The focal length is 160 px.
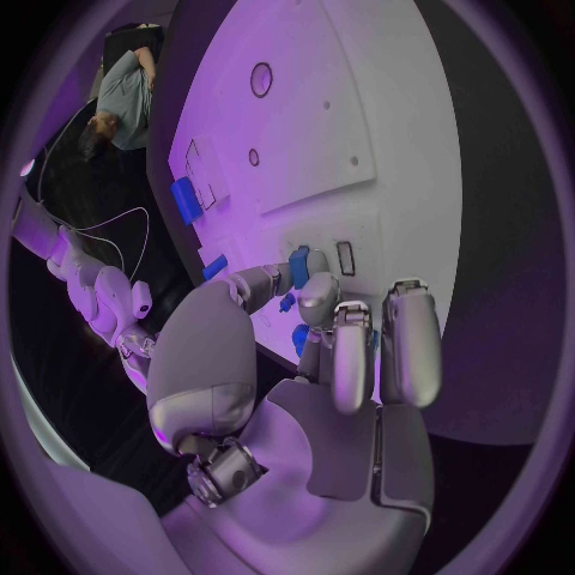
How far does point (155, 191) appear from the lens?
405 millimetres

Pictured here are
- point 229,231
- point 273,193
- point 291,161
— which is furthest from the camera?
point 229,231

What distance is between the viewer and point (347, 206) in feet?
0.331

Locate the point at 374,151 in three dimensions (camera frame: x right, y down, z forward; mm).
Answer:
(48, -62, 73)

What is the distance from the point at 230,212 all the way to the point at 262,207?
71 mm

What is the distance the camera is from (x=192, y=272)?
489 mm

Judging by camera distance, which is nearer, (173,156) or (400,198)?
(400,198)

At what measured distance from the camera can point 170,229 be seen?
17.77 inches

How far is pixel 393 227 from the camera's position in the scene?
0.088 meters

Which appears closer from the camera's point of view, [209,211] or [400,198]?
[400,198]

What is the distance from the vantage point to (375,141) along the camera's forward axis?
0.070m

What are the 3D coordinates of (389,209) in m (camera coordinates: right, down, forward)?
(0.060, -0.038, 0.084)

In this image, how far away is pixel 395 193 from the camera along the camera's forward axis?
7.7cm

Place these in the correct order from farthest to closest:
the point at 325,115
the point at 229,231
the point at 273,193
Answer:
the point at 229,231, the point at 273,193, the point at 325,115

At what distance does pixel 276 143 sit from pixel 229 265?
0.554 feet

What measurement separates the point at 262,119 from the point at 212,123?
0.082 meters

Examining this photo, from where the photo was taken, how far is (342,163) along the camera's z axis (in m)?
0.083

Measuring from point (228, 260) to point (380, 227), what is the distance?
20.5cm

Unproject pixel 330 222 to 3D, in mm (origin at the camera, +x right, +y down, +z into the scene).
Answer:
(28, -37, 110)

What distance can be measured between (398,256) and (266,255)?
0.431 ft

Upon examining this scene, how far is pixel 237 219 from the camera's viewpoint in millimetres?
188

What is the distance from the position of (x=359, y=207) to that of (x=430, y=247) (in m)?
0.050

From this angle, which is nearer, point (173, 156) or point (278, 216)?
point (278, 216)
